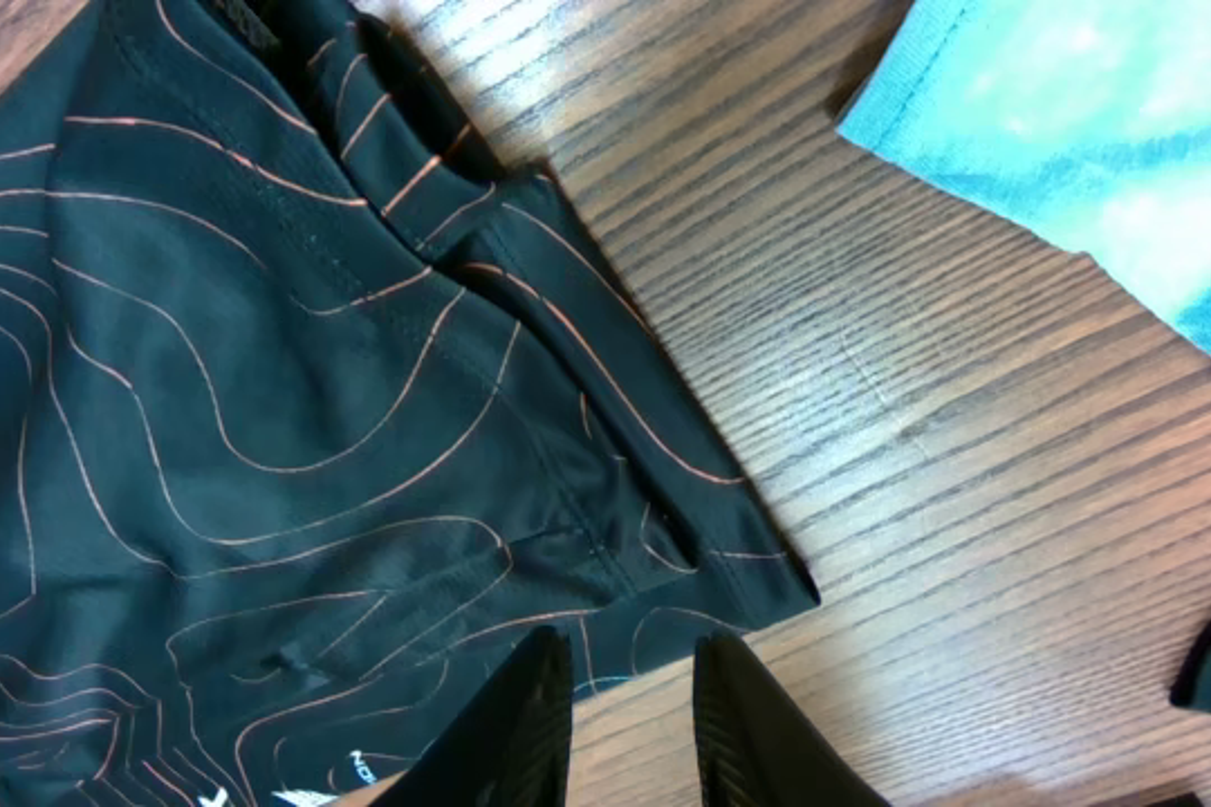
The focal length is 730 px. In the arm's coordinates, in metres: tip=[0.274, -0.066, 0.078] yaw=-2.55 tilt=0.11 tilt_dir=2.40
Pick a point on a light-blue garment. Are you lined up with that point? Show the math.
Light-blue garment: at (1138, 122)
Going straight down, the gripper lands at: (623, 364)
Offset right in the picture ≈ 0.098 m
Offset up in the picture ≈ 0.055 m
Picture right, in the arm's axes = (cos(yaw), sin(yaw)) = (cos(-2.55), sin(-2.55)) = (-0.830, -0.558)
Picture up, in the arm's axes = (-sin(yaw), cos(yaw)) = (0.558, -0.830)
Move = offset right · picture right + offset up · picture up = 0.098 · (-0.830, -0.558) + 0.055 · (0.558, -0.830) = (-0.051, -0.100) m
Goal = tip + move = (0.274, -0.066) + (-0.051, -0.100) = (0.223, -0.166) m
Distance to move = √((-0.051)² + (-0.100)²) = 0.112 m
Lined up (within 0.02 m)? 0.112 ≥ 0.02, so no
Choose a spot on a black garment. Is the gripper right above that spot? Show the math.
Black garment: at (319, 444)
Going straight down, the gripper lands at: (623, 364)
Offset right in the picture ≈ -0.075 m
Offset up in the picture ≈ -0.022 m
Picture right, in the arm's axes = (cos(yaw), sin(yaw)) = (cos(-2.55), sin(-2.55)) = (-0.830, -0.558)
Picture up, in the arm's axes = (-sin(yaw), cos(yaw)) = (0.558, -0.830)
Move = offset right · picture right + offset up · picture up = -0.075 · (-0.830, -0.558) + (-0.022) · (0.558, -0.830) = (0.050, 0.060) m
Goal = tip + move = (0.274, -0.066) + (0.050, 0.060) = (0.324, -0.006) m
Distance to move = √(0.050² + 0.060²) = 0.078 m
Lined up (within 0.02 m)? 0.078 ≥ 0.02, so no
